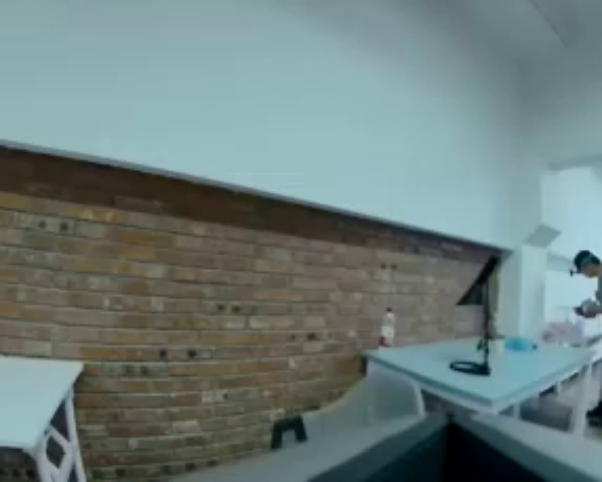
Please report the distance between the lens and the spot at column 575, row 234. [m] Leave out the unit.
2.59

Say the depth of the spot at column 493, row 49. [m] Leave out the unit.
1.99

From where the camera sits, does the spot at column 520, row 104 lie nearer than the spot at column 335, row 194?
No.

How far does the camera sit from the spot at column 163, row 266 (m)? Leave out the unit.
1.25

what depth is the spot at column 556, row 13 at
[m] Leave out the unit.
1.61

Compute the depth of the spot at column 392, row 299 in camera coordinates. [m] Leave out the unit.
1.65

